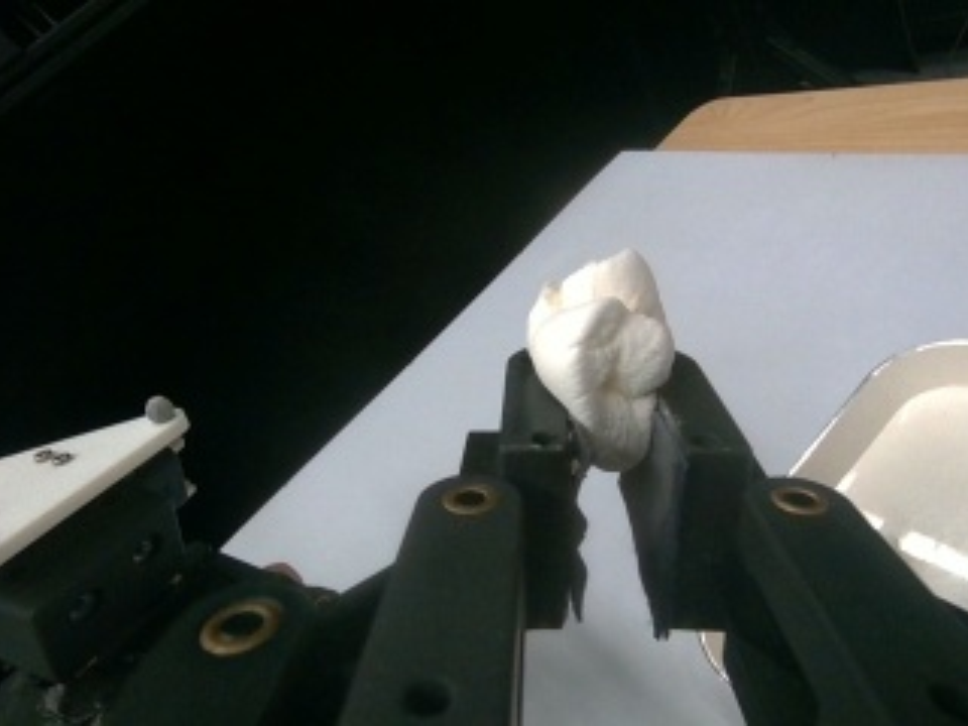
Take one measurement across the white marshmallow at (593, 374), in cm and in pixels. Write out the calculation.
Actual size ≈ 1.9 cm
Opposite edges: (551, 395), (670, 336)
Size in pixels = sqrt((670 - 551)^2 + (395 - 336)^2) = 133 px
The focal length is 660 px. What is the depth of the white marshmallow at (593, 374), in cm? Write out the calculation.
Distance from the camera = focal length * actual size / size in pixels = 660 * 1.9 / 133 = 9.4 cm
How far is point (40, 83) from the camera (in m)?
0.82
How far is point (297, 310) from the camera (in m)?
1.02
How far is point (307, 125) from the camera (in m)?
0.95
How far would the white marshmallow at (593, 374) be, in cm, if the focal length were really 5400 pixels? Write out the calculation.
Distance from the camera = focal length * actual size / size in pixels = 5400 * 1.9 / 133 = 77.1 cm
